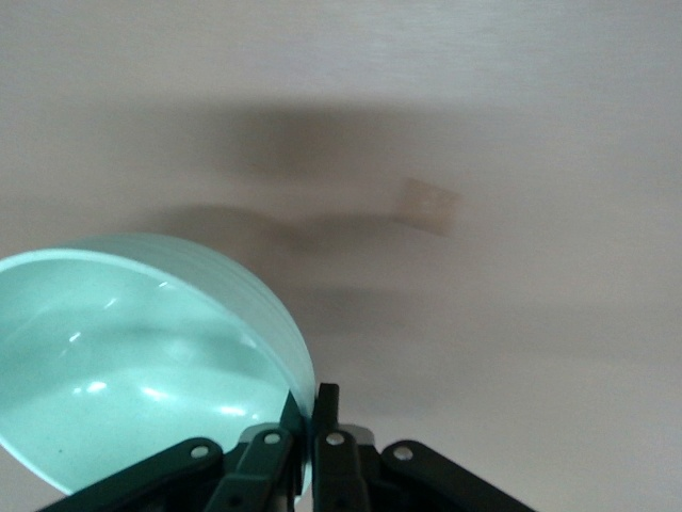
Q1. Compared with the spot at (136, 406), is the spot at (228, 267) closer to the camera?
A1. yes

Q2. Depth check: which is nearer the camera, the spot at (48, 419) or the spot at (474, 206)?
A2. the spot at (48, 419)

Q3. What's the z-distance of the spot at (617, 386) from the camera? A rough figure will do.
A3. roughly 24 cm

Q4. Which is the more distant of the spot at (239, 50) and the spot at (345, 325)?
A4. the spot at (345, 325)

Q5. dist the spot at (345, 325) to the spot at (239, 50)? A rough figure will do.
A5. roughly 15 cm

